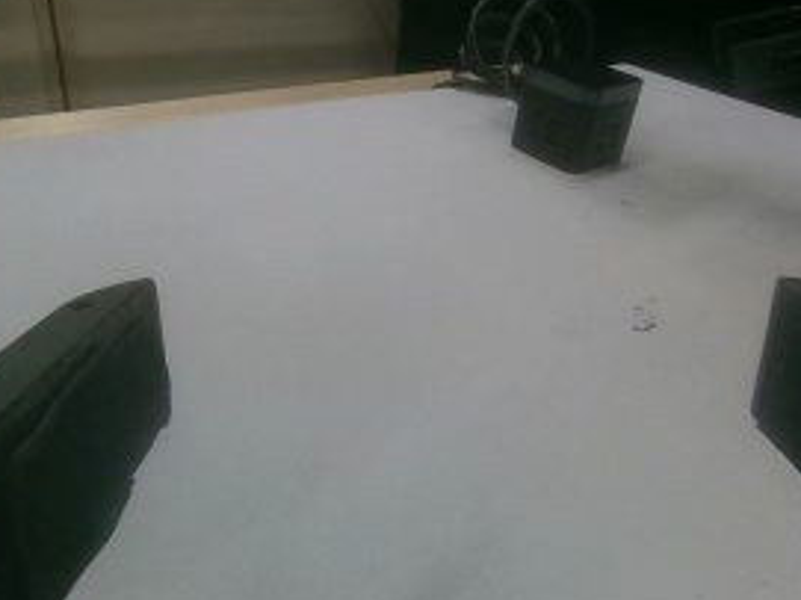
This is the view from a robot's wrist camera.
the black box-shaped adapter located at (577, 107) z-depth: 39.2 centimetres
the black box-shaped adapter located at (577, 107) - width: 7.3 centimetres
